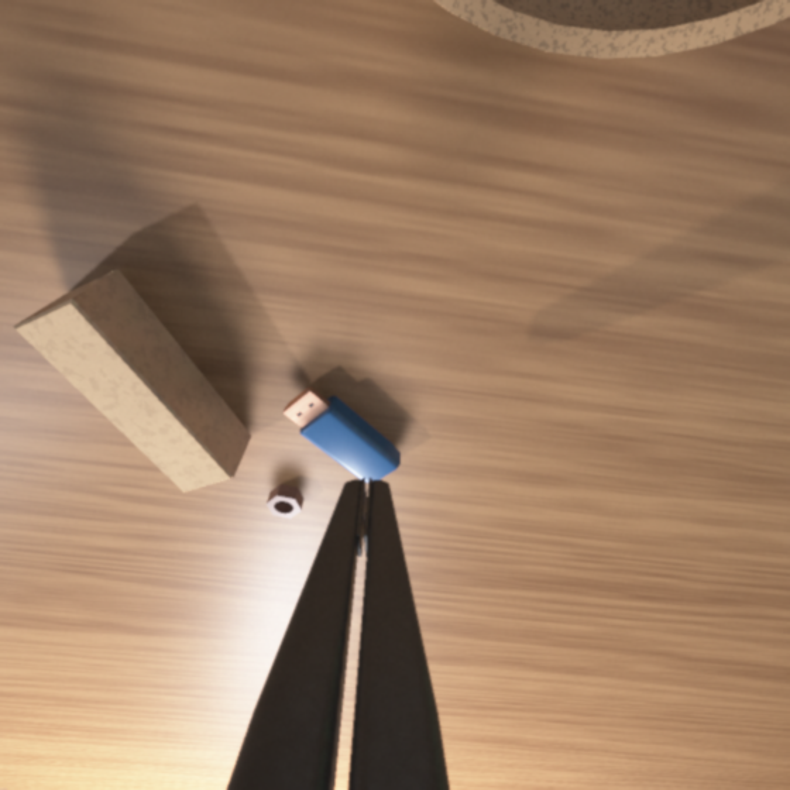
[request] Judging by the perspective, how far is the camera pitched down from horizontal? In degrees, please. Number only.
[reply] 54
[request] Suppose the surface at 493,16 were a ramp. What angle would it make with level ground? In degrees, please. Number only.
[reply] 0
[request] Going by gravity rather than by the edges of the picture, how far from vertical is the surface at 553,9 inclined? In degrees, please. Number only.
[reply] 41
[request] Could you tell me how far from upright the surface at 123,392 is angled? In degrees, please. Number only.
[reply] 90
